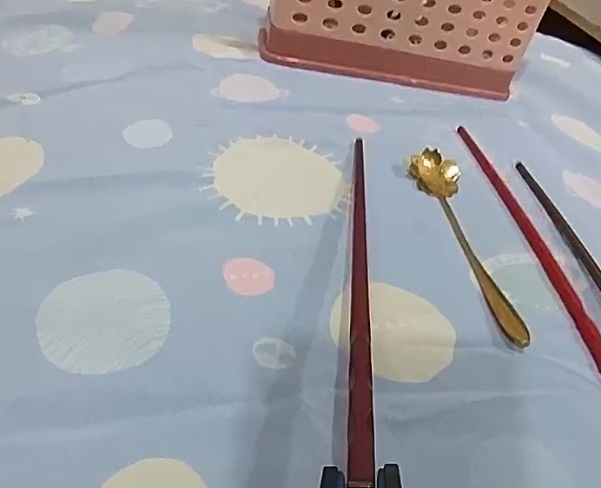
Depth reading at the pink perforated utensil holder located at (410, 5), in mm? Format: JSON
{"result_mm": 314}
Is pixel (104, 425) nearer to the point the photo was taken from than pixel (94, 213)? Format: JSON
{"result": true}
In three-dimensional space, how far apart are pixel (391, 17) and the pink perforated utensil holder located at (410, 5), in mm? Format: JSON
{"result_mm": 15}
